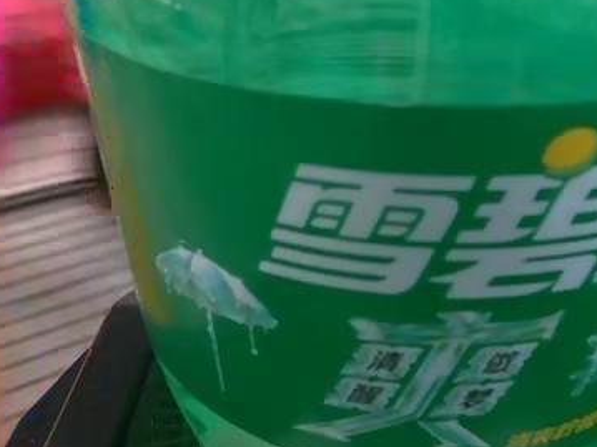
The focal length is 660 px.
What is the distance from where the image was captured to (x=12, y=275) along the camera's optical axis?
0.326m

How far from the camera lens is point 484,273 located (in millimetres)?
51

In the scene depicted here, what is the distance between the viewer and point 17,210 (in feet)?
1.218

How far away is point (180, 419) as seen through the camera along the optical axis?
7.3cm

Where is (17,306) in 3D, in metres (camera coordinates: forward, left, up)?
(0.307, 0.129, -0.038)

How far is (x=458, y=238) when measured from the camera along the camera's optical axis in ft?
0.164

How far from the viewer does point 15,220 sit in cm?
36.4

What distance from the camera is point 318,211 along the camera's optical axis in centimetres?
5.1

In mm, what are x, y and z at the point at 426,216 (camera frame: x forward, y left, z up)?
(49, -10, 1)

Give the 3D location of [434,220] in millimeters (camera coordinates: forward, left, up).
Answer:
(49, -10, 0)

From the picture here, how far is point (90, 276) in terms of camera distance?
33.0 centimetres

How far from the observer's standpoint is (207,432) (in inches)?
2.56
